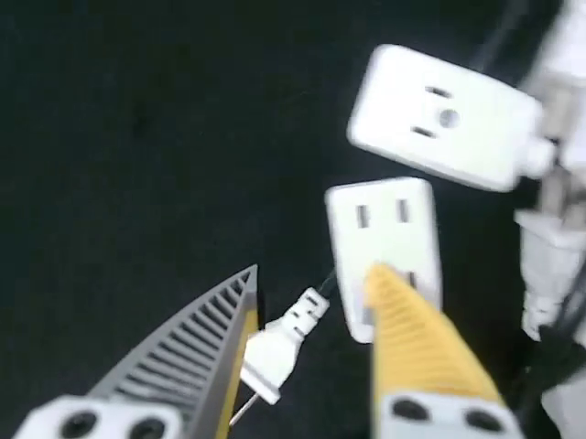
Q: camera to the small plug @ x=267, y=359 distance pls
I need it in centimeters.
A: It's about 14.4 cm away.
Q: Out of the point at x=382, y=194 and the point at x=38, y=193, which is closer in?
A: The point at x=382, y=194, by the look of it.
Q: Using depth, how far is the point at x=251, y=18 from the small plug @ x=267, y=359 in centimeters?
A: Roughly 12.1 cm.
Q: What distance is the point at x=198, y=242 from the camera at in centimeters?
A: It's roughly 15.4 cm from the lens.
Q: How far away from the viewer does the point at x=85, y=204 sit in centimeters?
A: About 16.1 cm.
